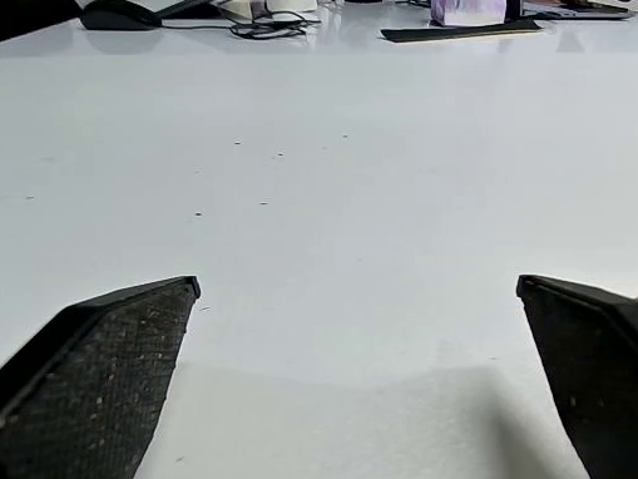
- In the actual world, the spot at (614, 316) is how far from the spot at (64, 205)?
[A] 409 millimetres [B] 210 millimetres
- [B] 210 millimetres
- Estimate depth: the spot at (572, 226).
[A] 50 millimetres [B] 28 millimetres [C] 89 millimetres [D] 161 millimetres
- [D] 161 millimetres
- From the camera, how far is the spot at (226, 390)?
[A] 59 millimetres [B] 19 millimetres [C] 34 millimetres [D] 103 millimetres
- [D] 103 millimetres
- How far does the camera sit from the spot at (199, 166)?
[A] 125 millimetres [B] 215 millimetres
- [B] 215 millimetres
- how far away is the spot at (199, 166) from the spot at (592, 200)
[A] 202 millimetres [B] 98 millimetres [C] 861 millimetres [D] 417 millimetres
- [A] 202 millimetres
